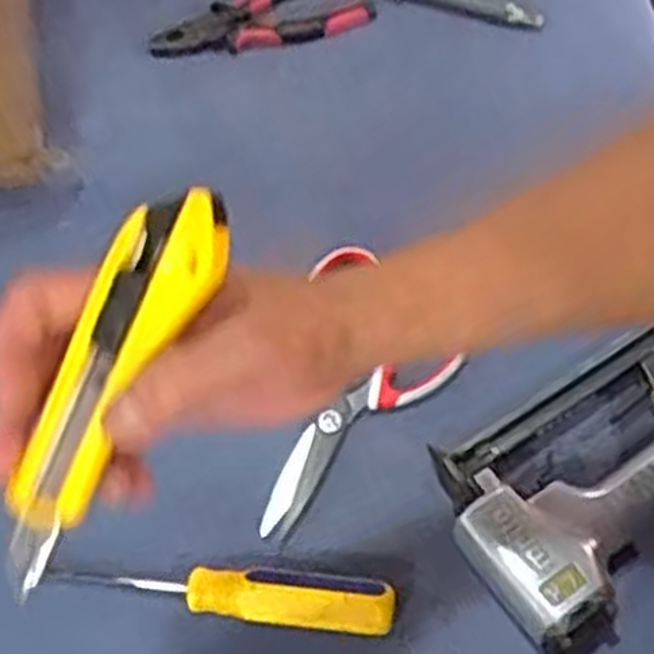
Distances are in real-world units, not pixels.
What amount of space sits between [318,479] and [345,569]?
56 millimetres

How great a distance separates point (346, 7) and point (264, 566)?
16.19 inches

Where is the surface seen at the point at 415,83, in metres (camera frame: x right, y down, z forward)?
(0.065, -0.175, 0.784)

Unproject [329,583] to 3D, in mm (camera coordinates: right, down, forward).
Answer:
(1, 139, 563)

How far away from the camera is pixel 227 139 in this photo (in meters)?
0.749

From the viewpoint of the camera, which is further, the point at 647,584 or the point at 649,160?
the point at 647,584

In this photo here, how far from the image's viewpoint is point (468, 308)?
41.9cm

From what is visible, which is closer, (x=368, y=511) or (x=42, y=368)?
(x=42, y=368)

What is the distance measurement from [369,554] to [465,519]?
0.061 meters

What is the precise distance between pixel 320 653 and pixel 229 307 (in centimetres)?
26.8

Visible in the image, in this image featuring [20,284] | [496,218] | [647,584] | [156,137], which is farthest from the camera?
[156,137]

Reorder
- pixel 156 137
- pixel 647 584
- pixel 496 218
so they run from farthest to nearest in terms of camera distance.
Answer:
pixel 156 137 → pixel 647 584 → pixel 496 218

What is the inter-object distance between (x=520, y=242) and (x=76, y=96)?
0.426 m

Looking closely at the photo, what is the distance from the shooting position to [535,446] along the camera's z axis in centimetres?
61.5

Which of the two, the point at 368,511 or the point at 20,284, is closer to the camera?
the point at 20,284

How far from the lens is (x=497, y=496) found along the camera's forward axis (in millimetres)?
573

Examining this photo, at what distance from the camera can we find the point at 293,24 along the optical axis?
762 mm

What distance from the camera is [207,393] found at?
35.8 centimetres

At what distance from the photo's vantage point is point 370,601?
1.810 ft

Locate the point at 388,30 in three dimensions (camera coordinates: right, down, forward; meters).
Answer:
(0.044, -0.208, 0.771)

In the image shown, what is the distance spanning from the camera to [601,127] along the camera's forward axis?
2.702 ft

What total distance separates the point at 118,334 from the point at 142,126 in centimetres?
38.9

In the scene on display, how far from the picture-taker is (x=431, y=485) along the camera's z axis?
1.964ft
